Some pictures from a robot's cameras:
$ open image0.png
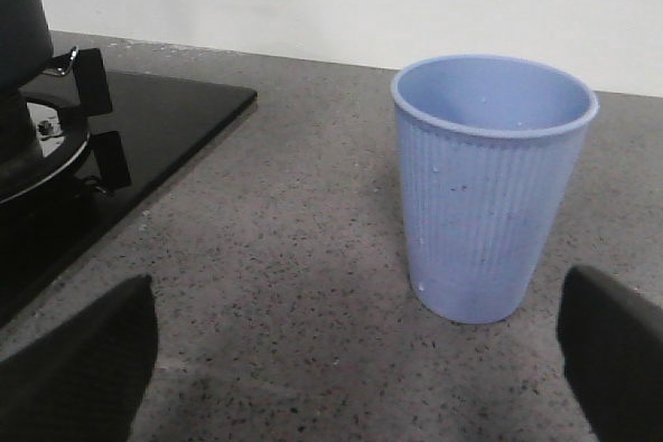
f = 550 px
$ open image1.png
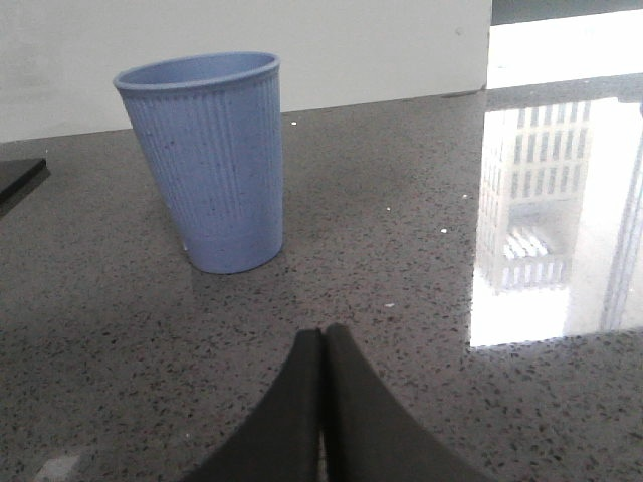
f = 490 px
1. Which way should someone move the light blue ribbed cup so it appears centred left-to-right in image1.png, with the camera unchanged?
right
